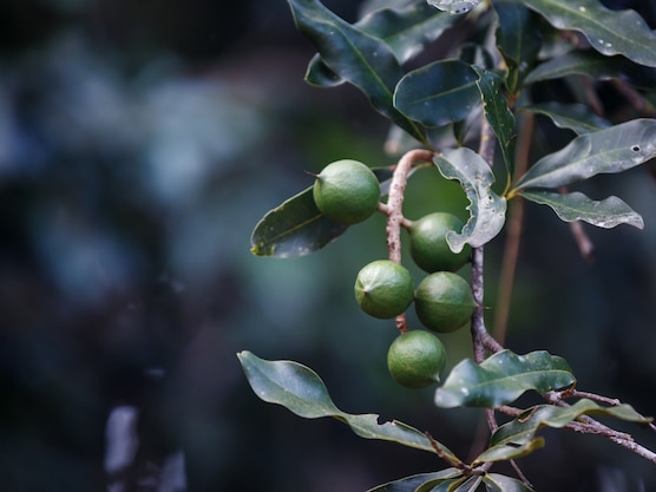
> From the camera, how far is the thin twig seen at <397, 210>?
Estimated at 602 mm.
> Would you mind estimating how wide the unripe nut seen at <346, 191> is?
Best guess: 28 mm.
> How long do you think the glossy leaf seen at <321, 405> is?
Around 101 mm, longest side.
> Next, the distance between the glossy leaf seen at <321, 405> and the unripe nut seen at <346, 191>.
The distance is about 95 mm.
